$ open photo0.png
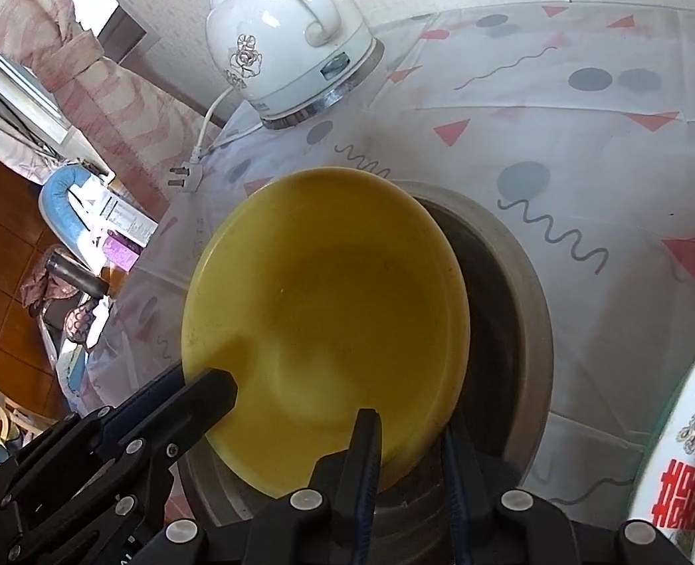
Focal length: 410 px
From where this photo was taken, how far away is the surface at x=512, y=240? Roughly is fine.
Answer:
The surface at x=512, y=240 sits about 131 millimetres away.
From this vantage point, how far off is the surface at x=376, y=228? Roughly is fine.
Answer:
I'd estimate 149 millimetres.
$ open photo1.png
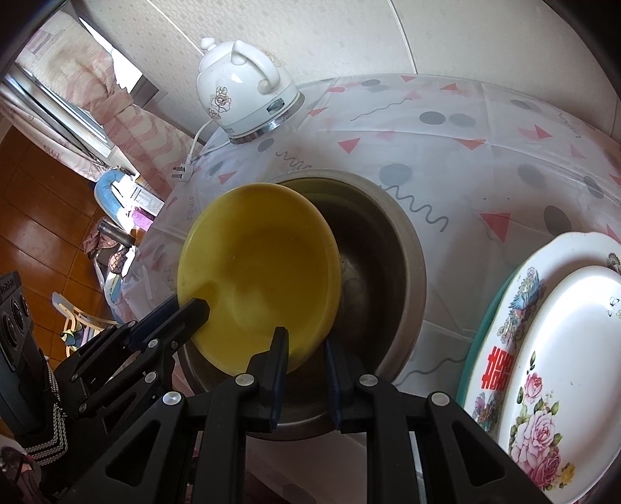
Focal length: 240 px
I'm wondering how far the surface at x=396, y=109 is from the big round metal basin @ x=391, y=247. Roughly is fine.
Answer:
Approximately 222 millimetres.
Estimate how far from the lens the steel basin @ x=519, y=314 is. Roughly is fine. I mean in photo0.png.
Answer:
The steel basin @ x=519, y=314 sits about 117 millimetres away.
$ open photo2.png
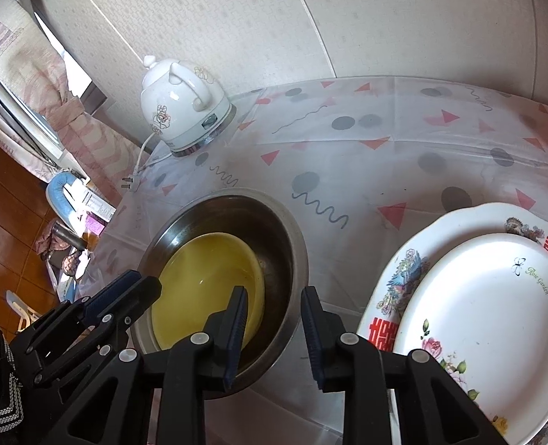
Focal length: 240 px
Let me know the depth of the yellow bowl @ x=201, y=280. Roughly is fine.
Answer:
It's about 205 millimetres away.
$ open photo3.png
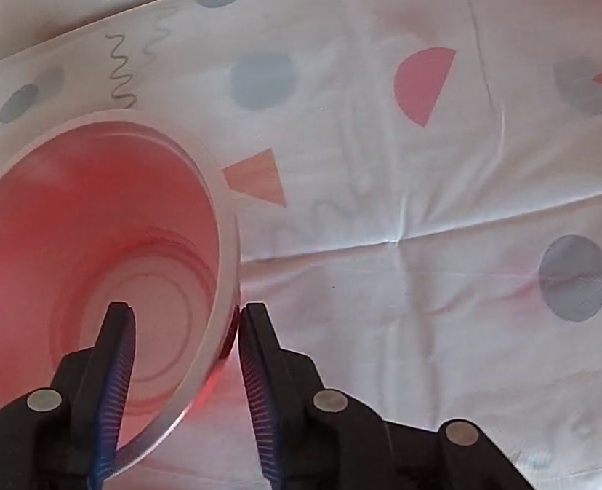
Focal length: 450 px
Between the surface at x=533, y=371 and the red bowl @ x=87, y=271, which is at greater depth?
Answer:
The red bowl @ x=87, y=271 is further away.
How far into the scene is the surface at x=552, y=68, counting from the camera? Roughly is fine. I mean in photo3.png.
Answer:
Roughly 152 millimetres.
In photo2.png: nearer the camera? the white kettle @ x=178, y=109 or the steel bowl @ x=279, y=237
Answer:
The closer one is the steel bowl.
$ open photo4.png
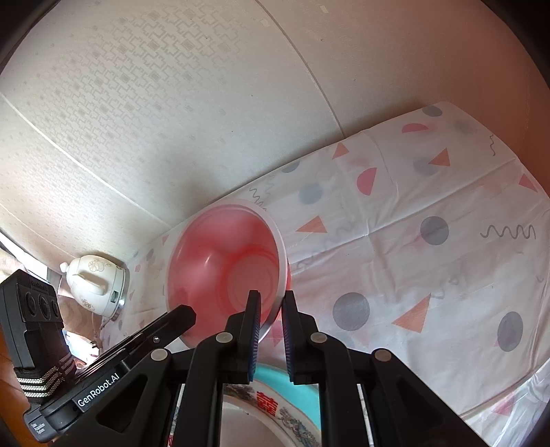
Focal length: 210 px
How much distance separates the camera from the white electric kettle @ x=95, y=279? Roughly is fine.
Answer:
Looks like 368 millimetres.
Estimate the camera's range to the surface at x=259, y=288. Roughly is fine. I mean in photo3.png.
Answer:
It's about 153 millimetres away.
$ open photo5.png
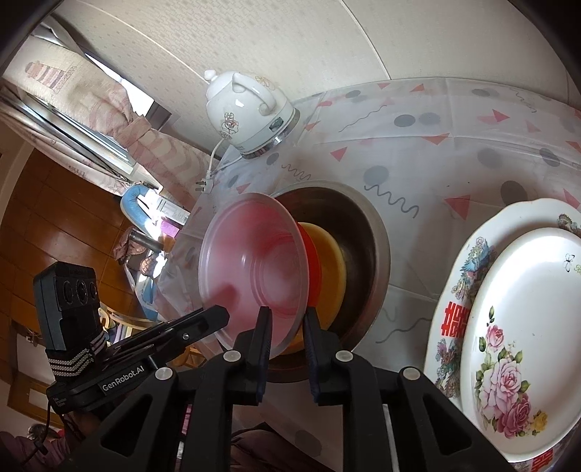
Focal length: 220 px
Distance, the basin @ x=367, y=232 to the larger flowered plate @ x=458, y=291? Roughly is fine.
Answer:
Just about 75 millimetres.
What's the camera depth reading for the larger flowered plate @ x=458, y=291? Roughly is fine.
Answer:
Its depth is about 105 millimetres.
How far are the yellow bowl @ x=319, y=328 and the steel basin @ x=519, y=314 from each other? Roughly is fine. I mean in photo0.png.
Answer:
85 millimetres or so.
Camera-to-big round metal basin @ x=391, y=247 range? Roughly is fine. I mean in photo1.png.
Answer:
121 millimetres.
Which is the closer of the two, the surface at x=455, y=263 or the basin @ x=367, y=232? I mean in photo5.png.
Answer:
The surface at x=455, y=263 is nearer.
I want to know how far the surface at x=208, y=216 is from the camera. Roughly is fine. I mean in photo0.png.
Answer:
About 393 millimetres from the camera.
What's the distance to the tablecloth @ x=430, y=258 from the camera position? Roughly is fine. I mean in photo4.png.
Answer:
About 136 millimetres from the camera.
